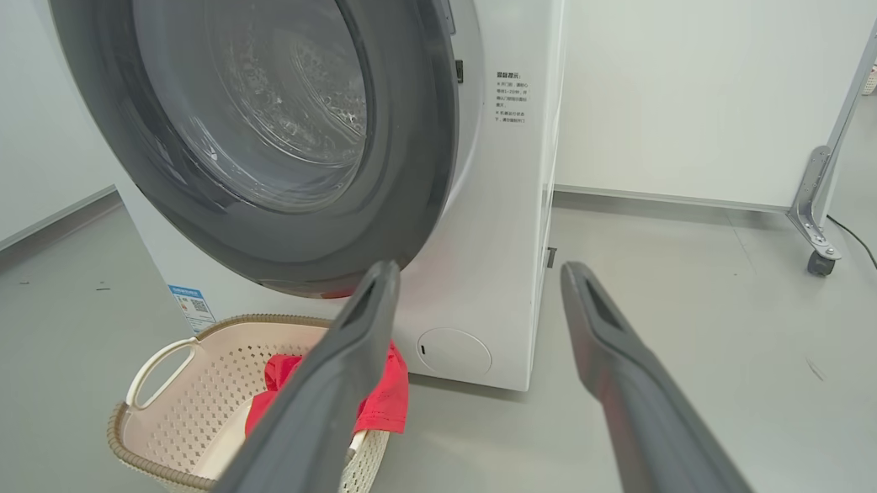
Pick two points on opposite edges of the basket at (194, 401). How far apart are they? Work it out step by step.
Physical span ≈ 21.2 cm
Opposite edges: (143, 472), (258, 315)
Span in pixels = √((258 - 143)² + (472 - 315)²) = 195 px
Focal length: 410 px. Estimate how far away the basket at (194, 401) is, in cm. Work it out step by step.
Distance = focal length · physical span / span in pixels = 410 · 21.2 / 195 = 44.6 cm
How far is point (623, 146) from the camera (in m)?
0.90
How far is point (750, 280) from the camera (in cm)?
80.5
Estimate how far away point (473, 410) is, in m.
0.58
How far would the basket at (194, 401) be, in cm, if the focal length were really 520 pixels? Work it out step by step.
Distance = focal length · physical span / span in pixels = 520 · 21.2 / 195 = 56.5 cm
